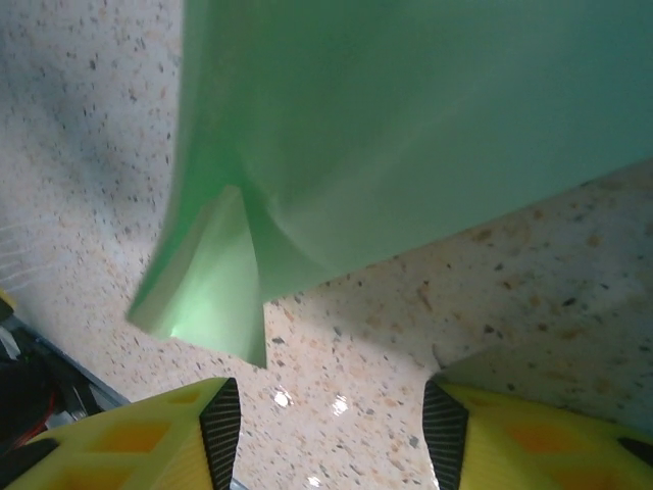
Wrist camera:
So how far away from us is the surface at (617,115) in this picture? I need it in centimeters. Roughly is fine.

5 cm

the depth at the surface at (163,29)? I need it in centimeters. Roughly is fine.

10 cm

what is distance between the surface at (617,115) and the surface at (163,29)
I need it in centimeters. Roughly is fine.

10 cm

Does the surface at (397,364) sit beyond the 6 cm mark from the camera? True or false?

true

